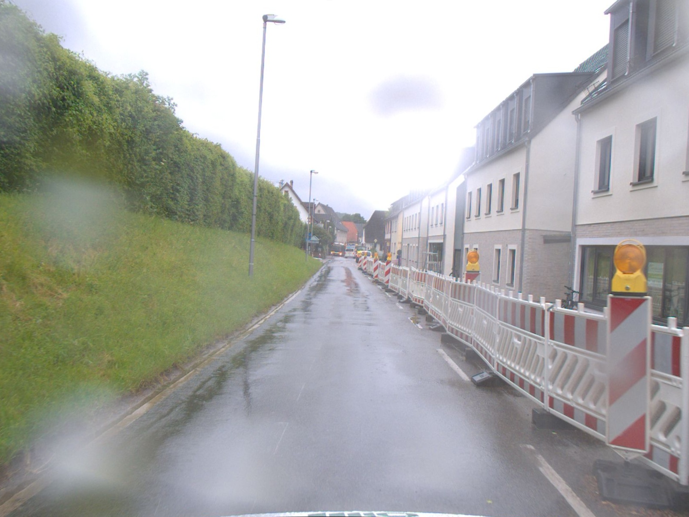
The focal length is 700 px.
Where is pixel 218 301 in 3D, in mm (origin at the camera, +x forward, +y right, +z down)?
(14341, -2609, 849)

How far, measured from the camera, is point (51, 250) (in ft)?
30.1

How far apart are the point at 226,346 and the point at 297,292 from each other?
15.9 metres

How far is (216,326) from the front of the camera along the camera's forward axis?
11.8 metres

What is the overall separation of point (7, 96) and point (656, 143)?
1327 cm

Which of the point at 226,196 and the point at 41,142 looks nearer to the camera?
the point at 41,142

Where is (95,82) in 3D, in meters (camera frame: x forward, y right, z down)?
(16.28, -5.89, -3.97)

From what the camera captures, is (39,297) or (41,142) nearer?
(39,297)

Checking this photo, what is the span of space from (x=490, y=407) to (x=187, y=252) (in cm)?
1221

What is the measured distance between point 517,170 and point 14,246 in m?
22.2

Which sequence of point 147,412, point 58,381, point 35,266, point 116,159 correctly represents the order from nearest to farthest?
1. point 58,381
2. point 147,412
3. point 35,266
4. point 116,159

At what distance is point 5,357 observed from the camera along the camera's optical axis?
232 inches

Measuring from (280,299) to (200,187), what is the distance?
8.76 m

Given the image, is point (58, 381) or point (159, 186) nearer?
point (58, 381)

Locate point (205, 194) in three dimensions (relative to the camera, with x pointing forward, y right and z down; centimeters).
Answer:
(2902, -586, -255)

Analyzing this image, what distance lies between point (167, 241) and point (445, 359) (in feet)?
23.3

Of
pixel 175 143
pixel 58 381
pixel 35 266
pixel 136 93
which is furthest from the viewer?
pixel 175 143

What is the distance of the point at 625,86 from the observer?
1700 centimetres

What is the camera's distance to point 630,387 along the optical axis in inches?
193

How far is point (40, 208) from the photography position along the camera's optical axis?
1040 centimetres

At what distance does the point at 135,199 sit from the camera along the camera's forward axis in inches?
811

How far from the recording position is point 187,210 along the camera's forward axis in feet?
87.6

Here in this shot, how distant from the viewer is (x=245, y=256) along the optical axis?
2601 centimetres
